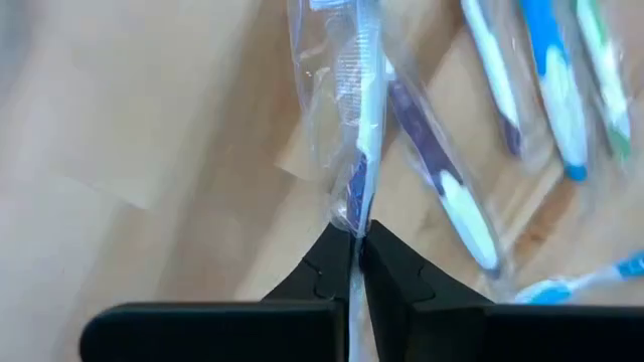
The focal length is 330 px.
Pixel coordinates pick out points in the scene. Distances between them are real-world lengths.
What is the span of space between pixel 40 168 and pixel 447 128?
0.605 ft

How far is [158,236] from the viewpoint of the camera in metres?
0.153

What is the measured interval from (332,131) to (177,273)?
0.102 metres

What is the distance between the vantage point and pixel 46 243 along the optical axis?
14.8 cm

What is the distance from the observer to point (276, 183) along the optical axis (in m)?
0.153

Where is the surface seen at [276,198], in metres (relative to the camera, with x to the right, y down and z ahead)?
(-0.023, 0.007, 0.155)

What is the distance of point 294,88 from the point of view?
0.474 ft

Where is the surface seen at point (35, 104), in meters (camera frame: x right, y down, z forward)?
(-0.121, -0.033, 0.135)

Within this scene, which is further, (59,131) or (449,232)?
(449,232)

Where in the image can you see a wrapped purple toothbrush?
(359, 151)

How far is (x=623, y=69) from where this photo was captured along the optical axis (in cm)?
15.8

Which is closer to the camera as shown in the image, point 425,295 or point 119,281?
point 425,295

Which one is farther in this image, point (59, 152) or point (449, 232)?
point (449, 232)

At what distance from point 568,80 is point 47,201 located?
248mm

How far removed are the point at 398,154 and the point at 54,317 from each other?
18.4 centimetres

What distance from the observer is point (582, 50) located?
0.498ft

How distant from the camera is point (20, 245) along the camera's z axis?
147mm

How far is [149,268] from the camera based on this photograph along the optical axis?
6.15 inches
